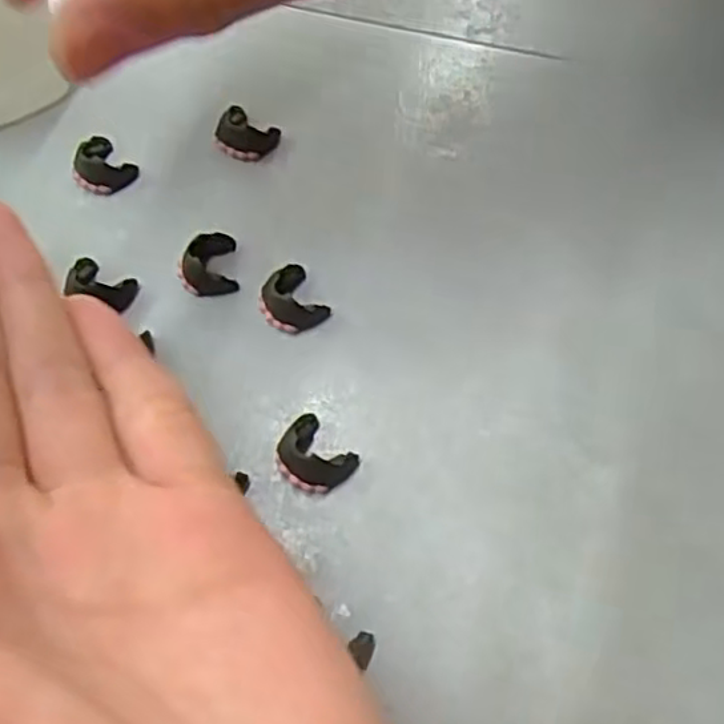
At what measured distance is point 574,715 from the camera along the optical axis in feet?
0.499

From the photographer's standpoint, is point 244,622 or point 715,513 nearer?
point 244,622

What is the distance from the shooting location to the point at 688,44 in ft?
0.772

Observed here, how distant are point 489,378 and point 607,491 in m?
0.034

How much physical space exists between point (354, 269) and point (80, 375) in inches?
2.91

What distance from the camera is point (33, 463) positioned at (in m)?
0.142

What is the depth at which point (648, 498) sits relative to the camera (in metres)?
0.171

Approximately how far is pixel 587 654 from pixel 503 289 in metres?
0.082

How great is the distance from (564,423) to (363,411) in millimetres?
43

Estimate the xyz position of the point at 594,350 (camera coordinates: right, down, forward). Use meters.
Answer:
(0.052, -0.003, 0.189)

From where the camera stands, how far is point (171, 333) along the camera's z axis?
193mm

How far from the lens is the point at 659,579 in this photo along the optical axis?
16.3cm

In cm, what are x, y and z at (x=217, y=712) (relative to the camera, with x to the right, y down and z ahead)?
(-2.0, 4.8, 11.5)

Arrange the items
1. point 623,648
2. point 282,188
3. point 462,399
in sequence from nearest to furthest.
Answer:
point 623,648 < point 462,399 < point 282,188

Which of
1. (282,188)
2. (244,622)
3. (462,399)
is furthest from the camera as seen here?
(282,188)

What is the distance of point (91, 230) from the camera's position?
0.681ft

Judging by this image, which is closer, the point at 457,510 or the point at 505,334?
the point at 457,510

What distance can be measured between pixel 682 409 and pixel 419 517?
0.061 meters

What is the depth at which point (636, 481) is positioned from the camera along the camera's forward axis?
17.3 centimetres

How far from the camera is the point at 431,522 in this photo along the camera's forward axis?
170 millimetres

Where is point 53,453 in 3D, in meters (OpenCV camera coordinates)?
(-0.053, 0.016, 0.143)

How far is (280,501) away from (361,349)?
39 mm

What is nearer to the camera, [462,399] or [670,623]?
[670,623]
